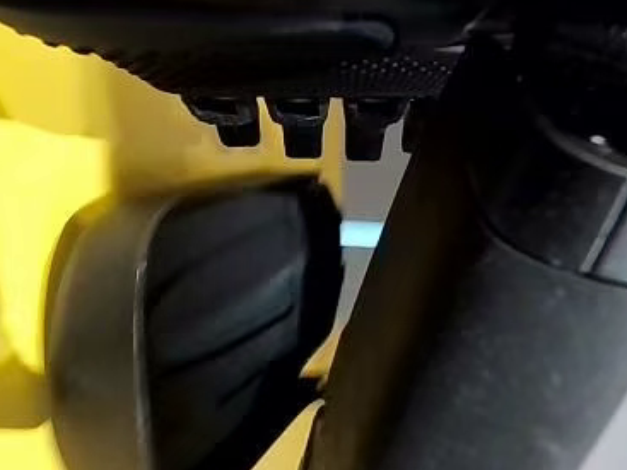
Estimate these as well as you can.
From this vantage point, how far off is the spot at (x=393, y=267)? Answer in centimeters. 6.7 centimeters.
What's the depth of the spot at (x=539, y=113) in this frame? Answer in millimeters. About 52 millimeters.
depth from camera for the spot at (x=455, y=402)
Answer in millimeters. The spot at (x=455, y=402) sits about 68 millimeters away.
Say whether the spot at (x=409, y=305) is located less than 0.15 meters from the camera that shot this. yep
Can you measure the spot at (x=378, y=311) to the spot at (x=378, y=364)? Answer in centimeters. Somewhere around 0.7 centimeters.
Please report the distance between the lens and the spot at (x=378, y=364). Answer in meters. Roughly 0.071 meters from the viewpoint.
